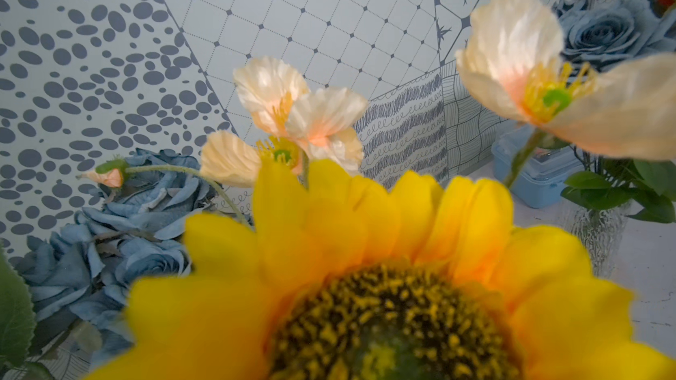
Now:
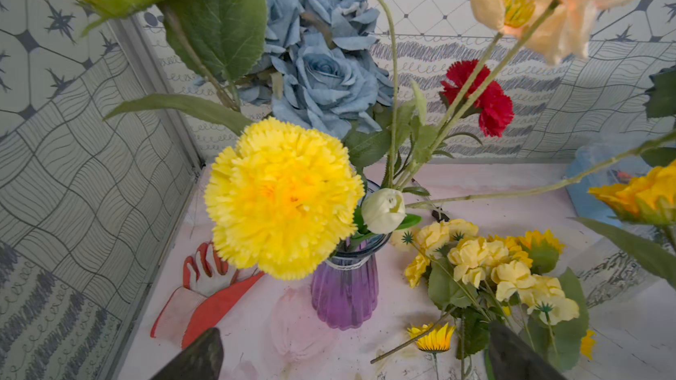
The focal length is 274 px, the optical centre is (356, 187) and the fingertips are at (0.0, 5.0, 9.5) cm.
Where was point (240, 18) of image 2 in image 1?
out of view
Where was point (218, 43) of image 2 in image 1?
out of view
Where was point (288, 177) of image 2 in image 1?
out of view
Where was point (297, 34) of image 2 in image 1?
[97, 261]
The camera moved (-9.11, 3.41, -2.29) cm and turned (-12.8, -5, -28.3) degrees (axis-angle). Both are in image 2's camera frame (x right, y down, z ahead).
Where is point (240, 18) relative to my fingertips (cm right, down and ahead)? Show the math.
Same point in image 1: out of view, so can't triangulate
Depth ≈ 17.1 cm
Right of the camera ≈ -7.2 cm
Down from the camera ≈ -9.9 cm
From the fingertips = (right, down, depth) - fingertips = (-7.2, -9.9, 17.1) - (0.0, 5.0, 9.5) = (-7.2, -14.9, 7.6) cm
Would the fingertips close on that exact spot? no
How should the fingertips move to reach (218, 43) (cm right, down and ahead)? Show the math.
Same point in image 1: out of view, so can't triangulate
Depth ≈ 17.9 cm
Right of the camera ≈ -9.0 cm
Down from the camera ≈ -8.8 cm
From the fingertips = (right, down, depth) - fingertips = (-9.0, -8.8, 17.9) - (0.0, 5.0, 9.5) = (-9.0, -13.8, 8.4) cm
Would the fingertips close on that exact spot? no
